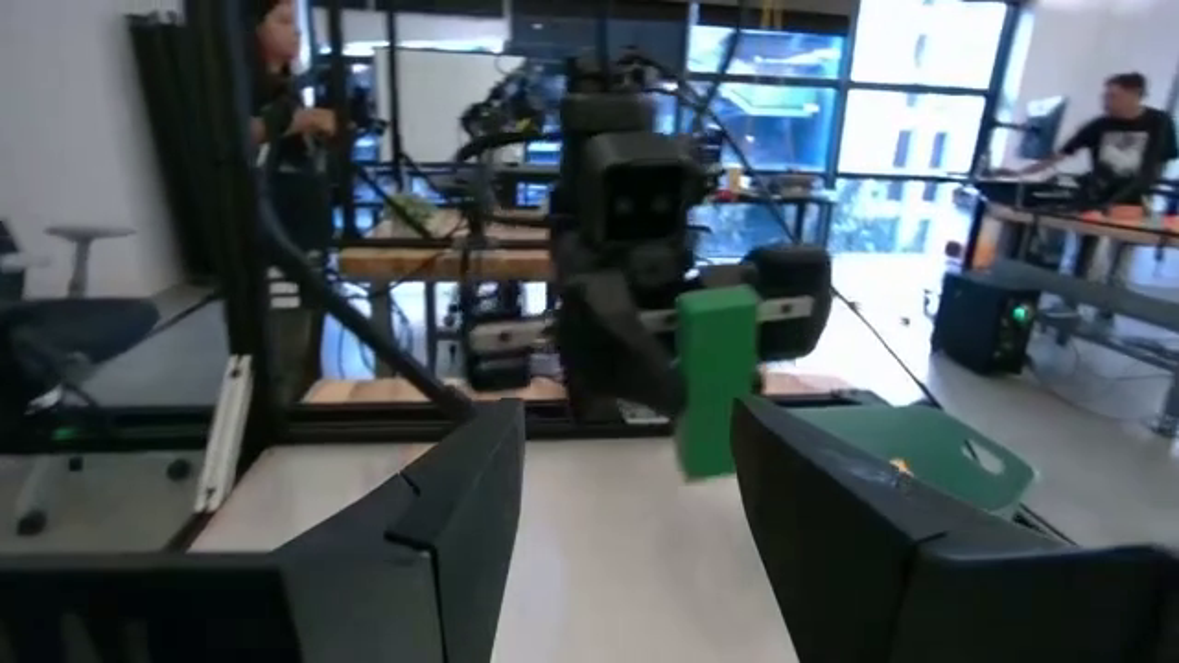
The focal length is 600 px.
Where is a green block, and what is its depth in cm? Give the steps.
Pixel: (715, 376)
Opposite edges: (715, 478), (718, 288)
Size in pixels = sqrt((718 - 715)**2 + (478 - 288)**2) = 190 px
Actual size ~ 7.0 cm
Distance from the camera = focal length * actual size / size in pixels = 600 * 7.0 / 190 = 22.1 cm
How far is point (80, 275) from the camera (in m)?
2.138
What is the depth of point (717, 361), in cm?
21.1
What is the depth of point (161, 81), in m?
3.299
